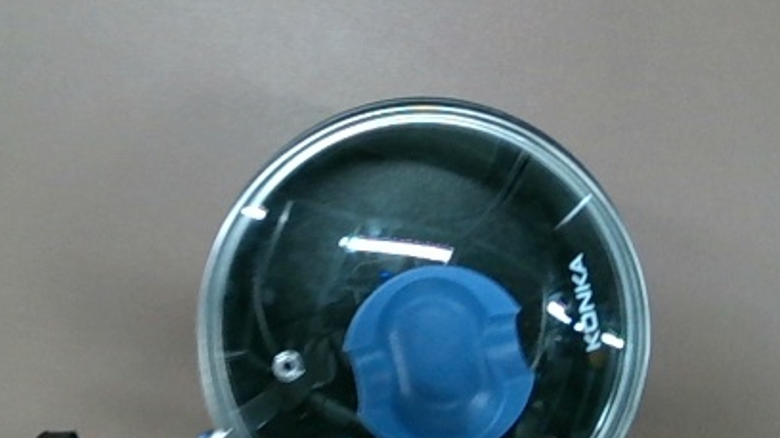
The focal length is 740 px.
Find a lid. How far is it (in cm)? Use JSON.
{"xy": [425, 276], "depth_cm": 23.3}
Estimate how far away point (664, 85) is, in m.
0.37
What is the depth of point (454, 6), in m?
0.36
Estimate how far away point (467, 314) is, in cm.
23.8
